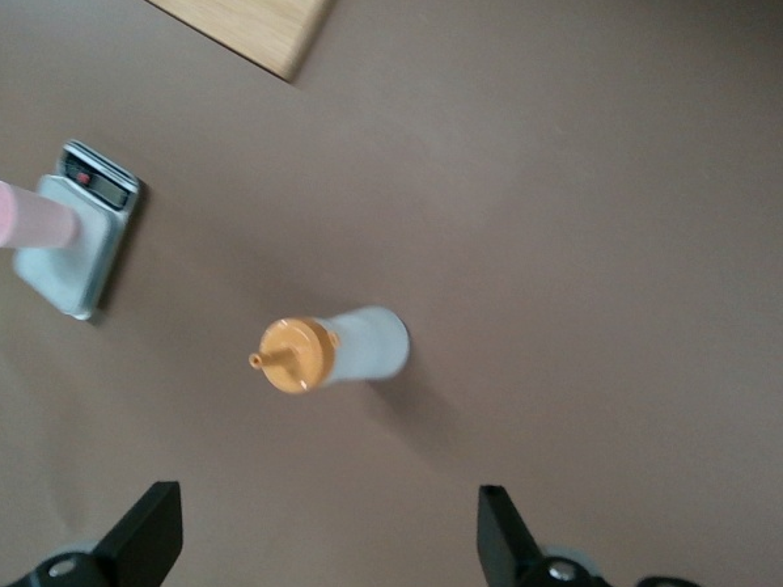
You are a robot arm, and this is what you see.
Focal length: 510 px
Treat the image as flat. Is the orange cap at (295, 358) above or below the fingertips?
Above.
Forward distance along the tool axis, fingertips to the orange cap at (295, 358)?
7.7 in.
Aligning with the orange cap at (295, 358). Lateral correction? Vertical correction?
Left 1.5 in and up 0.2 in.
